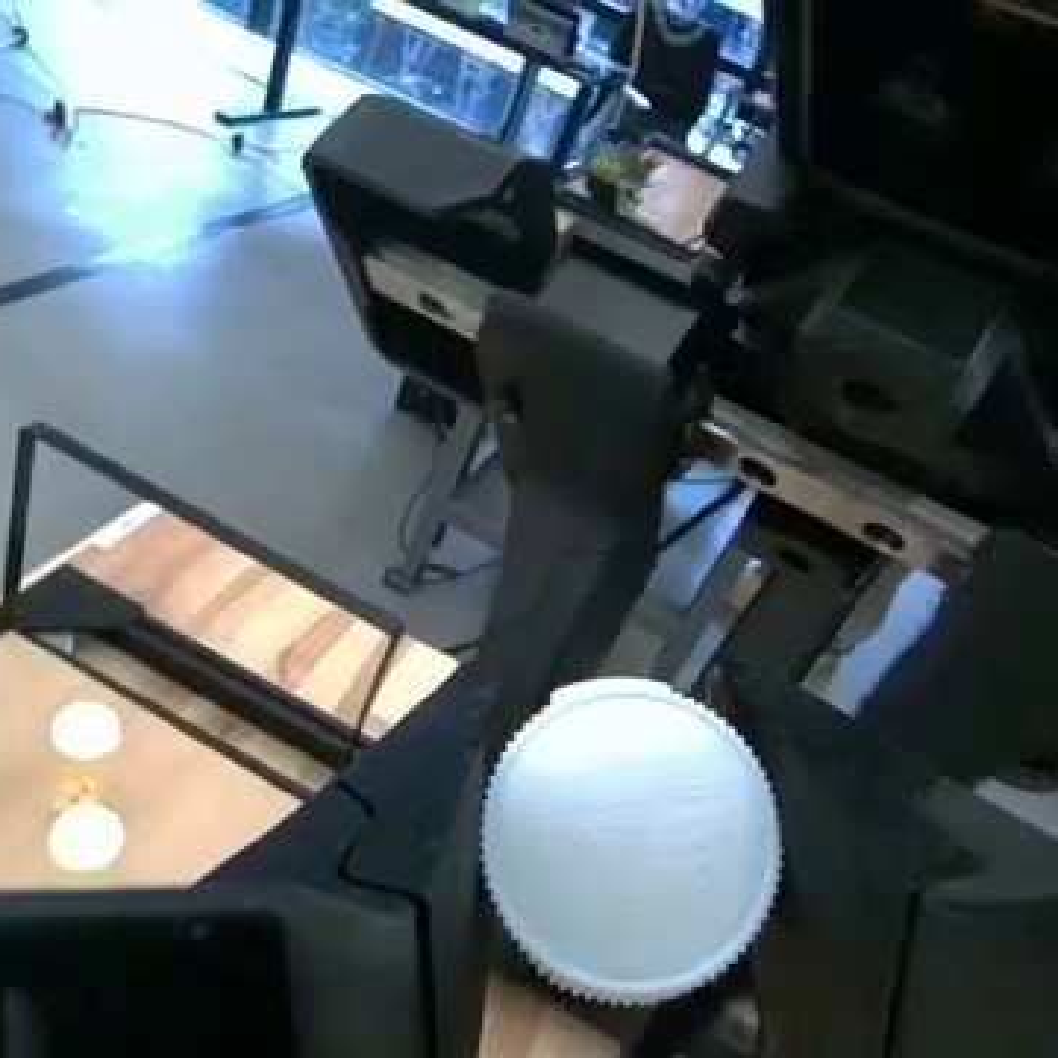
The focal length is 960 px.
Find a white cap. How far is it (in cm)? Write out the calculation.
Position in the image: (630, 809)
Opposite edges: (631, 680), (631, 1003)
Apparent size = 1003 - 680 = 323 px
Physical size: about 2.7 cm
Distance = focal length * physical size / apparent size = 960 * 2.7 / 323 = 8.0 cm
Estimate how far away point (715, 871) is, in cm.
8.1
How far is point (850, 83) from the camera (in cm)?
10.7
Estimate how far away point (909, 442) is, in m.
0.127
